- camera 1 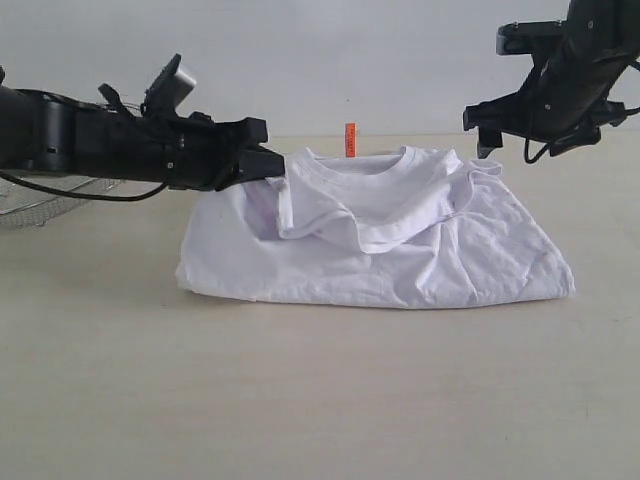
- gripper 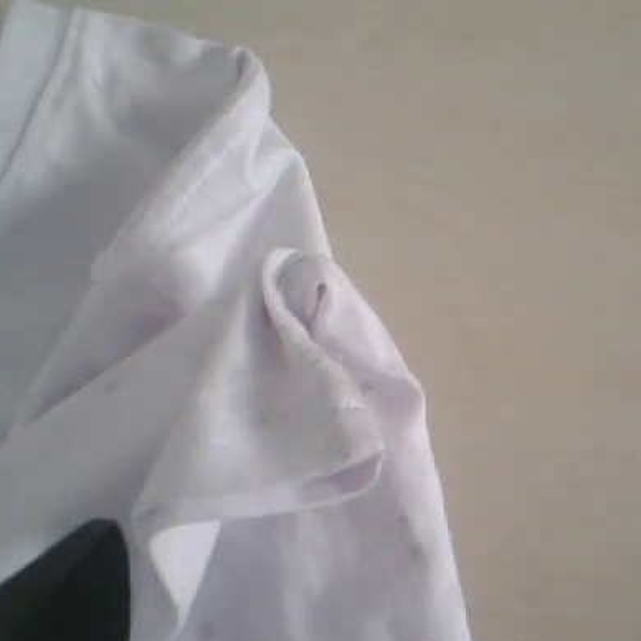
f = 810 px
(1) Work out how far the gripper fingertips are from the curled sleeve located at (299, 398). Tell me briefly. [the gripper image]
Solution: Looks like 0.080 meters.
